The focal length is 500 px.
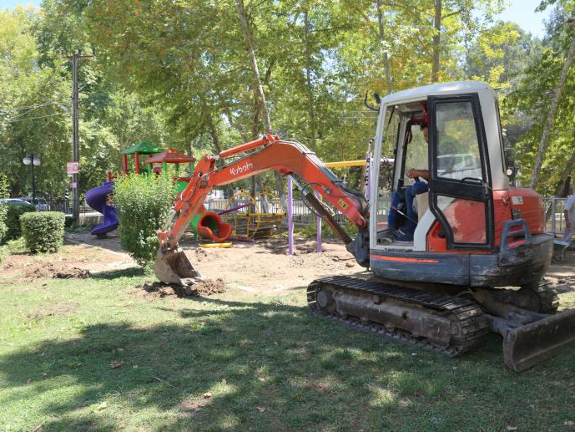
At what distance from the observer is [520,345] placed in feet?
14.8

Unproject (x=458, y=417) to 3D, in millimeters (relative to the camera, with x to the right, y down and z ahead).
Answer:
(1306, 1535, 3753)

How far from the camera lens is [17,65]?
106 ft

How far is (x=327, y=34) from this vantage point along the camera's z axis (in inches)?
791

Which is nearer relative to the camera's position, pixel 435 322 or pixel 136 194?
pixel 435 322

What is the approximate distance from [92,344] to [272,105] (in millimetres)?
20246

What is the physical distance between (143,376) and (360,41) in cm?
1834

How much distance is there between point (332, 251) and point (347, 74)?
1082 centimetres

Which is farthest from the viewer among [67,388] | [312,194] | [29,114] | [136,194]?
[29,114]

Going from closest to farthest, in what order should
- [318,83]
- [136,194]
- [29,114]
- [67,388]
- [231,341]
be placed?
[67,388] → [231,341] → [136,194] → [318,83] → [29,114]

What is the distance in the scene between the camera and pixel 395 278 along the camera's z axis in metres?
5.56

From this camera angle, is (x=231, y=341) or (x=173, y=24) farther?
(x=173, y=24)

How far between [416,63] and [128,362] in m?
16.0

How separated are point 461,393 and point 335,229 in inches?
139

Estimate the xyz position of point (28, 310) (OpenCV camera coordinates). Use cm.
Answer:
(-388, 142, 754)

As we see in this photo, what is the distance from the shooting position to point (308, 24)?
791 inches

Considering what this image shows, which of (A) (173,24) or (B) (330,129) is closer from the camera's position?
(A) (173,24)

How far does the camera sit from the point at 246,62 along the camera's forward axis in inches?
713

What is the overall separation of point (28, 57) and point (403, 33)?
25.1 metres

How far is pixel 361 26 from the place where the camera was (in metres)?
18.0

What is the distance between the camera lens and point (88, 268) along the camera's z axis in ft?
37.7

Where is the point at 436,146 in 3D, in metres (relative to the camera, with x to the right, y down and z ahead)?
(1.57, -0.73, 5.16)

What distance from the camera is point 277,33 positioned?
19671 mm
